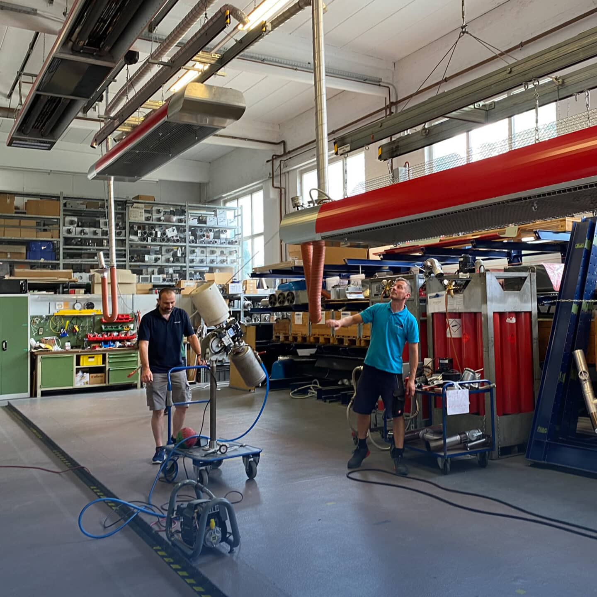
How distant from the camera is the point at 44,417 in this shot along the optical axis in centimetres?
674

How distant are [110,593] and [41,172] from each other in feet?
41.1

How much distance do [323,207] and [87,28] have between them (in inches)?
70.7

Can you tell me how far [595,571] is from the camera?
2566 mm

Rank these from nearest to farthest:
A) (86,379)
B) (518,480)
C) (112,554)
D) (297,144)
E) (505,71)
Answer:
(505,71), (112,554), (518,480), (86,379), (297,144)

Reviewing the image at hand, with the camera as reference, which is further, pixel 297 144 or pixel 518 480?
pixel 297 144

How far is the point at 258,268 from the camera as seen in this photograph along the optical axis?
27.3 feet

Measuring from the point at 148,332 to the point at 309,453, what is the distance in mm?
1619

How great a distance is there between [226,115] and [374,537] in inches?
95.3

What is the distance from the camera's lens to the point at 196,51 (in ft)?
13.4

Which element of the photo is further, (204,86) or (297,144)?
(297,144)

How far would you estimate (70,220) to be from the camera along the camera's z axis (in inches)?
493

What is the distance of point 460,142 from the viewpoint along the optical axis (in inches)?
305

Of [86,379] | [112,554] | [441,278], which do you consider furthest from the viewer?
[86,379]

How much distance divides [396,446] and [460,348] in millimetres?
1084

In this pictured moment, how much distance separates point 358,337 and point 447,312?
2.17 meters

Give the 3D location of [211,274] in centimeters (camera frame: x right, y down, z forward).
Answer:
(-173, -47, 1167)

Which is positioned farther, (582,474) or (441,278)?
(441,278)

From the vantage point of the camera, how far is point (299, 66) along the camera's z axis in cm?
796

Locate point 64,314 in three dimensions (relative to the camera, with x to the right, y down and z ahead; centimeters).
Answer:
(-361, 25, 904)

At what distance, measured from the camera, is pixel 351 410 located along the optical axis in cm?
495

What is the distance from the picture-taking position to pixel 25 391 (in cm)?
845

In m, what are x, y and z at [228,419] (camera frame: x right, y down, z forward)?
(-0.76, 1.30, 6.32)
